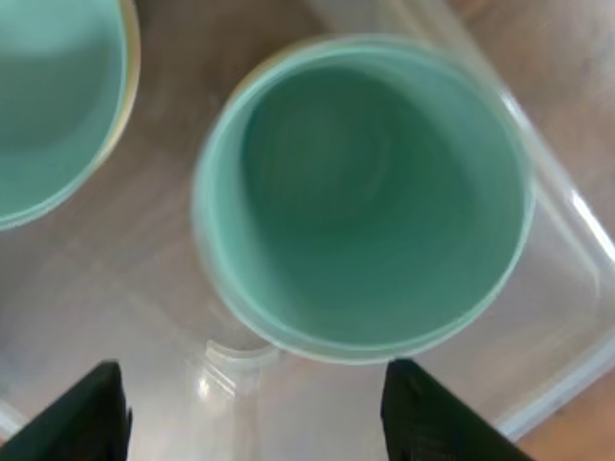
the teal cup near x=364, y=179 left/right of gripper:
right
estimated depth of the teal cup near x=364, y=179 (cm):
23.9
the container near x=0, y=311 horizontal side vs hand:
left
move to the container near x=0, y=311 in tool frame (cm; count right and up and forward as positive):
-13.4, -10.1, 15.0
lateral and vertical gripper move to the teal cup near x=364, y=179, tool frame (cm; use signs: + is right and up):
4.6, -2.5
